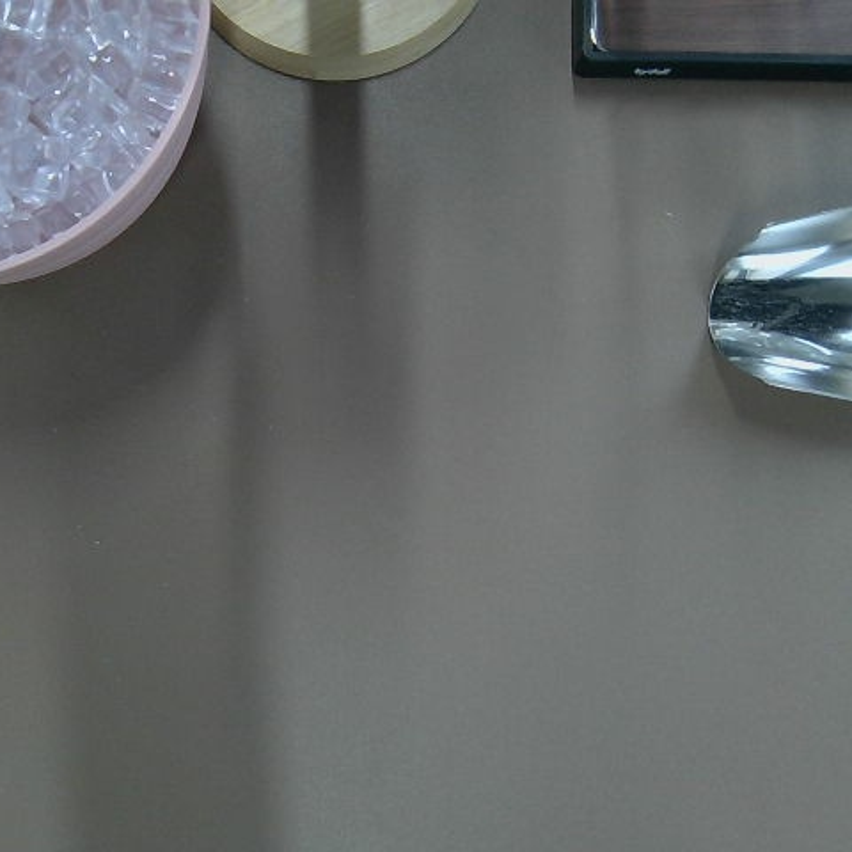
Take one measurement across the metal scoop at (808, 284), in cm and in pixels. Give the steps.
Real size ≈ 7.6 cm
Edge pixels: (808, 217), (808, 393)
Size in the image = 393 - 217 = 176 px
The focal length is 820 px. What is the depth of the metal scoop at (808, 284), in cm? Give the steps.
Distance = focal length · real size / size in the image = 820 · 7.6 / 176 = 35.4 cm
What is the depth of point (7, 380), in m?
0.372
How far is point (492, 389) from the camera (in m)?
0.372
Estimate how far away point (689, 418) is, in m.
0.371
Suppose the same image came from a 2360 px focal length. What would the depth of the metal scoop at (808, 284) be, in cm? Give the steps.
Distance = focal length · real size / size in the image = 2360 · 7.6 / 176 = 101.9 cm
